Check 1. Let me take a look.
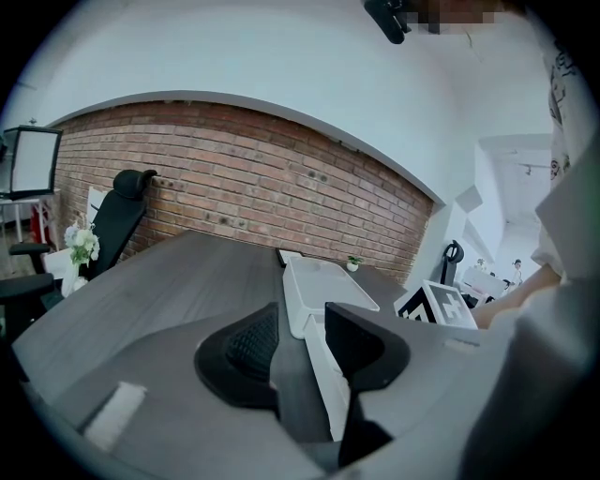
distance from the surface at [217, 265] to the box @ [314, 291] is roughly thirty-three centimetres
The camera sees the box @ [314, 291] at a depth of thirty-one centimetres.
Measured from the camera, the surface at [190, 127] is fifty centimetres away.
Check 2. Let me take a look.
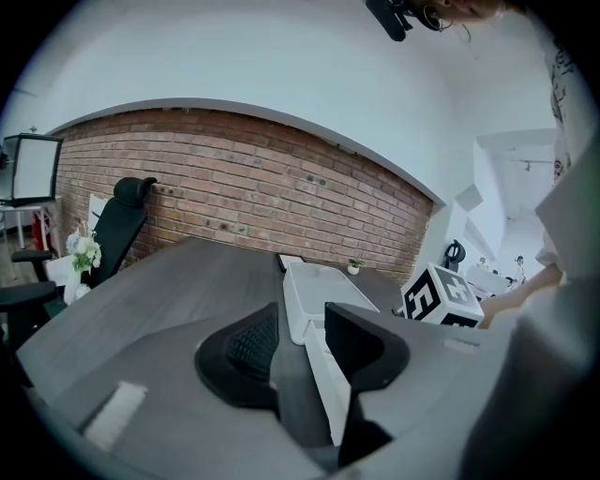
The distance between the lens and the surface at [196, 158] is fifty-seven centimetres.
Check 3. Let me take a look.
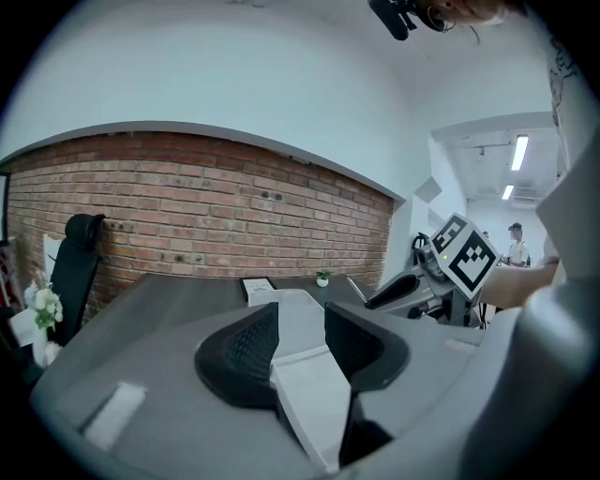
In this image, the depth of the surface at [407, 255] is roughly one hundred one centimetres.
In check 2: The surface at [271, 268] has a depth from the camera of fifty-seven centimetres.
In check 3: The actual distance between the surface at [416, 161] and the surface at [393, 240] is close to seventy-one centimetres.
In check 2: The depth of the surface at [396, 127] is sixty centimetres.
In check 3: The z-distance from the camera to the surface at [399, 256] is one hundred six centimetres.
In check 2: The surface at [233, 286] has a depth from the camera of thirty-eight centimetres.
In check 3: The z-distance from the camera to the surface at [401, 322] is six centimetres.
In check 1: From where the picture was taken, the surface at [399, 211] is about eighty-eight centimetres away.
